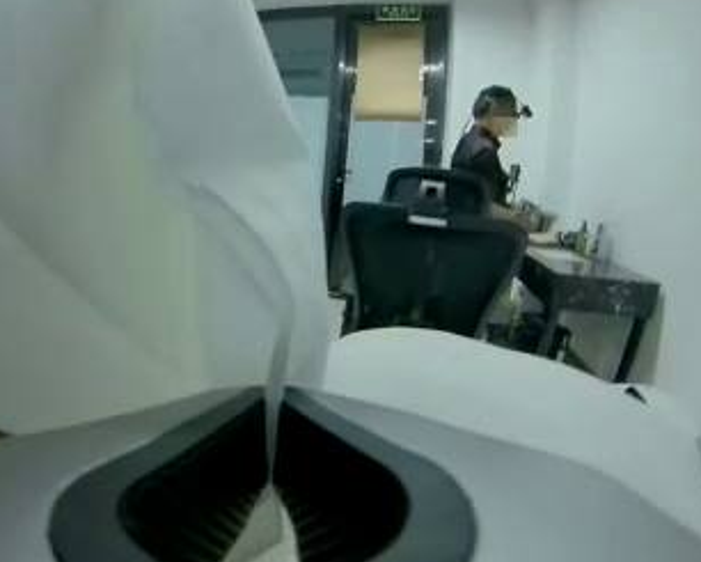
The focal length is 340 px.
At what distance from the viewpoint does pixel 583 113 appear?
1901 mm

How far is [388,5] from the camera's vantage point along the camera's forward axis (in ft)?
7.375

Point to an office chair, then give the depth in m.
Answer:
(422, 267), 1.013 m

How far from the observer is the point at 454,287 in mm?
1018

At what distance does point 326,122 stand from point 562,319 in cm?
231.7

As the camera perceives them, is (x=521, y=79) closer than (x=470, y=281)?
No

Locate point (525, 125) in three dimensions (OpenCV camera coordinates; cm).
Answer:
(132.7, -108.0, 231.9)

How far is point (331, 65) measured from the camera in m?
2.640

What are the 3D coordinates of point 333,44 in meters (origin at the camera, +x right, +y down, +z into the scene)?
(-0.078, -2.035, 2.583)

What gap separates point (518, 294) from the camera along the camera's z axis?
2.293 metres

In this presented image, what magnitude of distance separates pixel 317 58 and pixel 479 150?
1.889 metres

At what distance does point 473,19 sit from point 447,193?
2199 millimetres

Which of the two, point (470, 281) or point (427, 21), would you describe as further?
point (427, 21)

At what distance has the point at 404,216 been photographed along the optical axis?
0.914 meters

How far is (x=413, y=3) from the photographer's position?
2.341m

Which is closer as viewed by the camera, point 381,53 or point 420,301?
point 420,301

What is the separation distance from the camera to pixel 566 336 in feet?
5.116

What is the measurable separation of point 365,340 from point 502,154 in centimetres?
269.7
